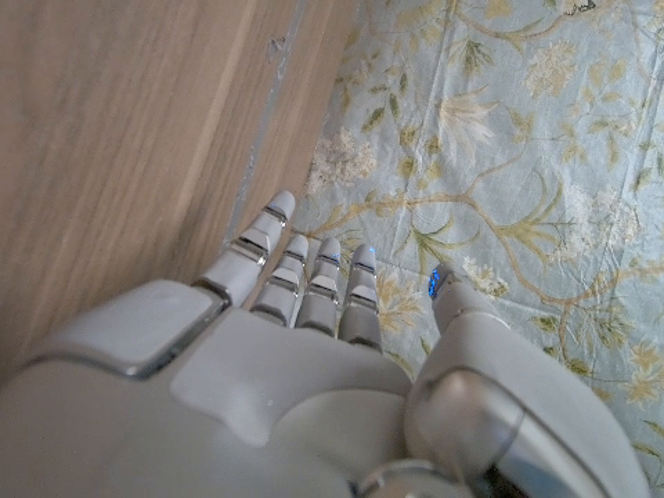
the spot at column 587, row 136 depth (from camera) ... 481 mm.
foreground pick, the spot at column 607, row 219 vs the spot at column 36, row 217 ... The spot at column 36, row 217.
nearest to cam (the spot at column 430, row 184|the spot at column 191, row 148) ... The spot at column 191, row 148.
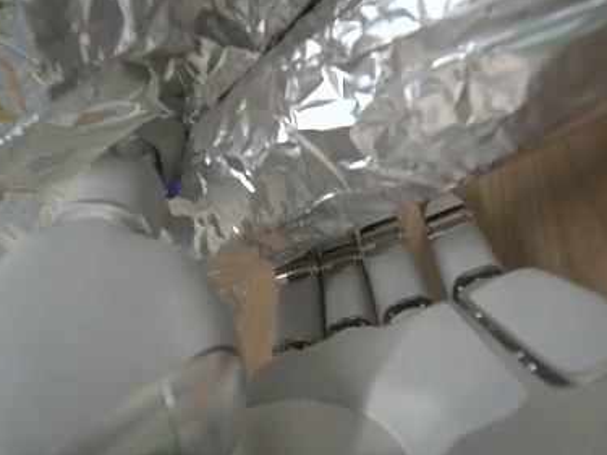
the spot at column 259, row 146 depth (from camera) ... 103 mm.
foreground pick, the spot at column 599, row 209 vs the spot at column 486, row 59 ... The spot at column 486, row 59.
nearest to cam (the spot at column 470, row 250|the spot at column 581, row 97) ... The spot at column 581, row 97.
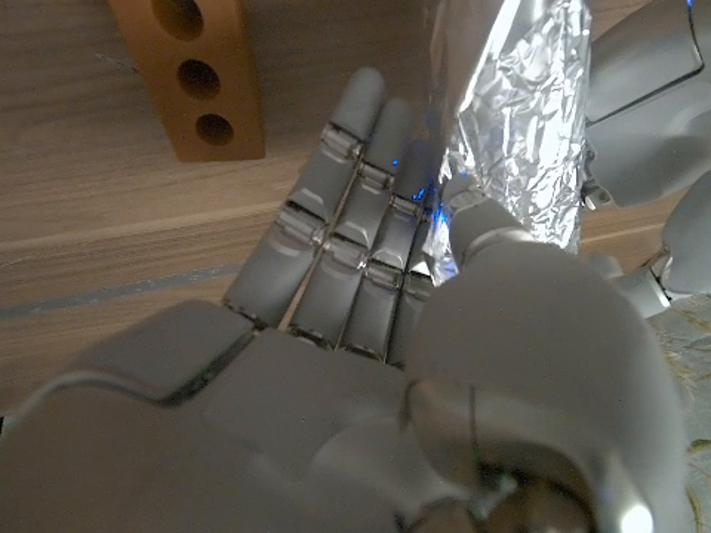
the spot at column 301, row 142 depth (from camera) ... 270 mm.
foreground pick, the spot at column 202, row 24 vs the spot at column 104, row 264 ... The spot at column 202, row 24.
